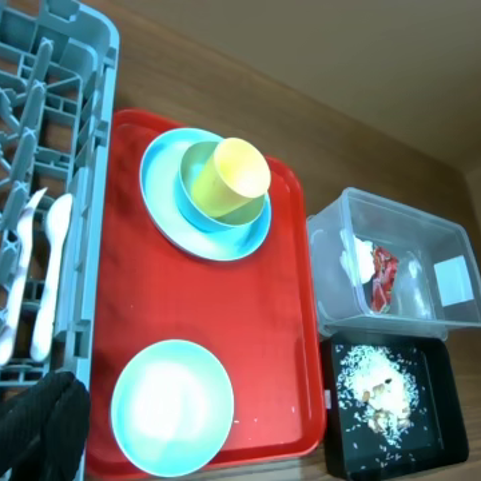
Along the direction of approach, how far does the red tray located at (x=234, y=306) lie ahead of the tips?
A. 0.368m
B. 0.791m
A.
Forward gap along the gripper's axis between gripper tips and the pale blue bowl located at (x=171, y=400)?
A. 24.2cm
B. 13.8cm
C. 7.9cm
A.
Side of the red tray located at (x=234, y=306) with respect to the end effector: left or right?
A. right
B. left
B.
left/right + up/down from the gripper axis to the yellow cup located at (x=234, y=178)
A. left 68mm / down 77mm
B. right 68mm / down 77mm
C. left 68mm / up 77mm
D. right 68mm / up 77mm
A.
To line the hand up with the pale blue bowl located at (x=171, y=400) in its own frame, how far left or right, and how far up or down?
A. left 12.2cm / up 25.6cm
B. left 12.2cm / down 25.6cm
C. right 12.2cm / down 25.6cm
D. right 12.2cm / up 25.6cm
B.
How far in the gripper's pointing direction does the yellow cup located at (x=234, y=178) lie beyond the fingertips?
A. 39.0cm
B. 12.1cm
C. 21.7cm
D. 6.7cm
A.
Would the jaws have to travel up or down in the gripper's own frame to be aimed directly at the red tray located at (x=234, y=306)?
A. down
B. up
A.
